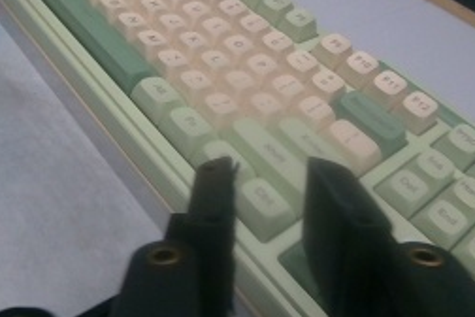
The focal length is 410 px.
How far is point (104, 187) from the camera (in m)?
0.176
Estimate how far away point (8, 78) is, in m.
0.207
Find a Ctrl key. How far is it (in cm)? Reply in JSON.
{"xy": [266, 214], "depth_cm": 14.8}
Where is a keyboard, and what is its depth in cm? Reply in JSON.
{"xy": [206, 70], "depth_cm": 19.9}
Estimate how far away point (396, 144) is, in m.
0.186
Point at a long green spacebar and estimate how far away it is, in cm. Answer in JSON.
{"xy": [100, 36], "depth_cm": 19.8}
